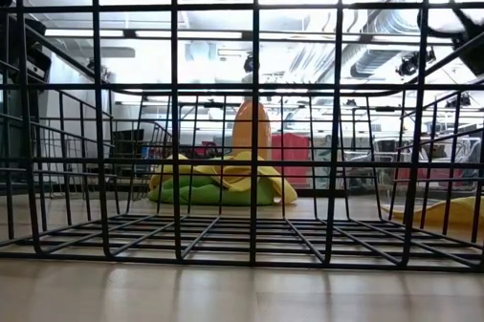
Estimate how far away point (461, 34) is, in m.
0.321
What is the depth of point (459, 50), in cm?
32.9
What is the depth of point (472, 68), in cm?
33.5
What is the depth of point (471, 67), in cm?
33.3
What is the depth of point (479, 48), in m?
0.322
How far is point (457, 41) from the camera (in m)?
0.330
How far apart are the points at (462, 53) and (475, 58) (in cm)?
1.6
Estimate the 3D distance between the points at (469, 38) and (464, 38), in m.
0.004
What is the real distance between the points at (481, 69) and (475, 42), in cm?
4.5
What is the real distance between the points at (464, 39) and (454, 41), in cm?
1.8
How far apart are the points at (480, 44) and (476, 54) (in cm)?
1.0
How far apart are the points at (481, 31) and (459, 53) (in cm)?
3.1
